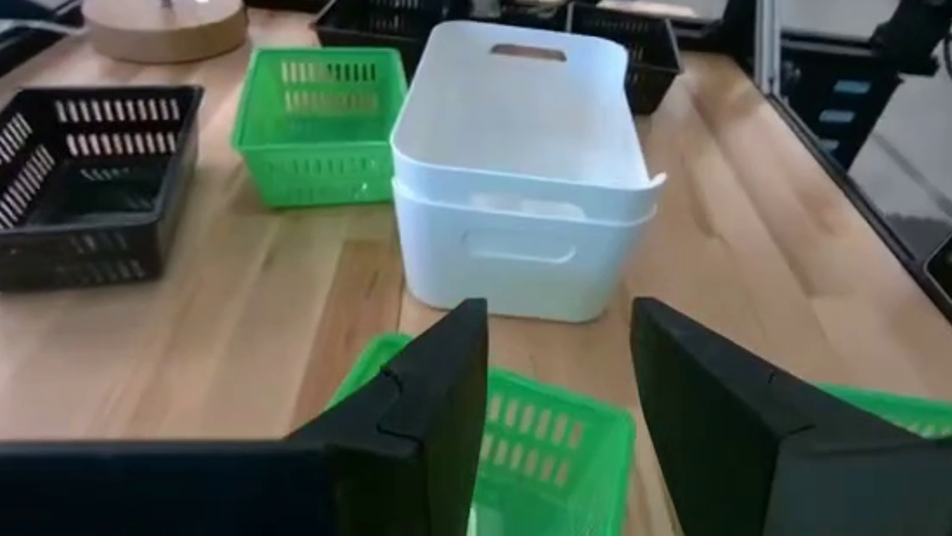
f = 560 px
[request] Which side of the bright green basket at (937,420) do I nudge, left or right, so it ends up farther from the middle of the image?
1: left
2: right
[reply] 1: left
[request] Tapping the black basket at (78,162) on its left edge sends it which way, away from the centre or toward the centre of the image?
1: away from the centre
2: toward the centre
[reply] 2: toward the centre
[request] Imagine wiping the image blank with a sideways stroke beginning at the left border. Does the black basket at (78,162) vanish ahead of the centre point?
1: no
2: yes
[reply] 2: yes
